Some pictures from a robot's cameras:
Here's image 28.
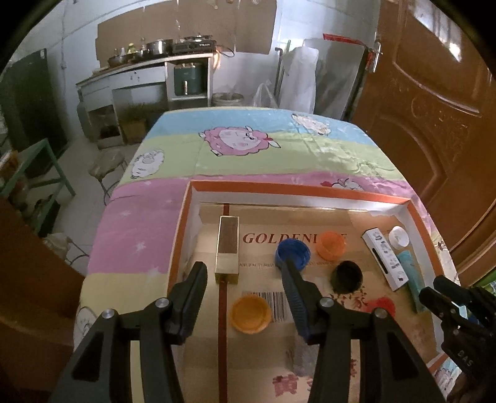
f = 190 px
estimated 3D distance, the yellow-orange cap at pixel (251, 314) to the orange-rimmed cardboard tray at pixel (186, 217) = 10 cm.
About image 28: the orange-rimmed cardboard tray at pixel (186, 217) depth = 17 cm.
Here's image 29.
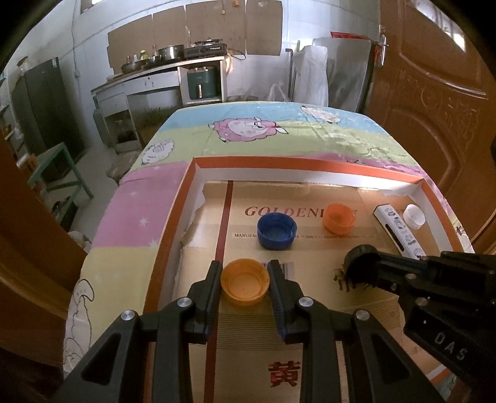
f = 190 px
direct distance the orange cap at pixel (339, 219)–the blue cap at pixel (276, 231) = 6 cm.
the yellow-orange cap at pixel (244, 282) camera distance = 11 cm.
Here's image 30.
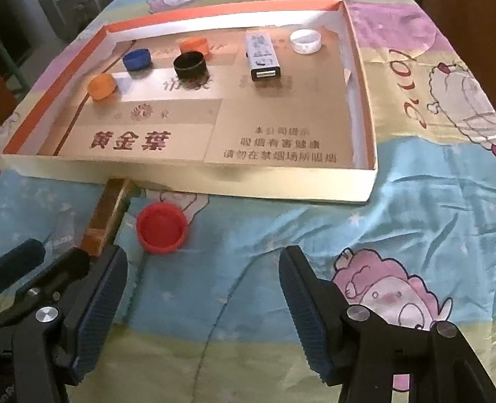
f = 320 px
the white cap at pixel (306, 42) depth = 27 cm.
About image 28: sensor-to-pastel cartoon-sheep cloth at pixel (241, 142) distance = 30 cm.
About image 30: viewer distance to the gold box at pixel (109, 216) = 19 cm.
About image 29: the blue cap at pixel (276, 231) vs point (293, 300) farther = The blue cap at pixel (276, 231).
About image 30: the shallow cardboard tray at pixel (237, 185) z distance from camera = 19 cm.
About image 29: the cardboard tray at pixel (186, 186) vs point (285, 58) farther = Point (285, 58).
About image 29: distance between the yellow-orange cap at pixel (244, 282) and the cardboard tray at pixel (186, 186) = 10 cm.
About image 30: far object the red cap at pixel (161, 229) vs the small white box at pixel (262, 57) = The small white box.
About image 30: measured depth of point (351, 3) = 34 cm.
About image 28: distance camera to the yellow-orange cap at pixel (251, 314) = 13 cm.
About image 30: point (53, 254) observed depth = 20 cm.
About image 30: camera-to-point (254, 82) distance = 26 cm.
